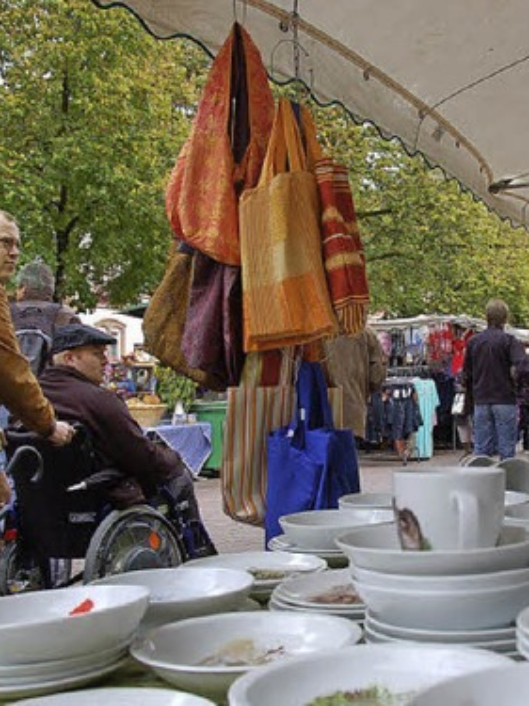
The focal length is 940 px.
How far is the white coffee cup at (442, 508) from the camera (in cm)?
120.3
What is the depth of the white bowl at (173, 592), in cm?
147.4
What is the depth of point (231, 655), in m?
1.207
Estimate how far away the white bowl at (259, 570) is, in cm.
168.5
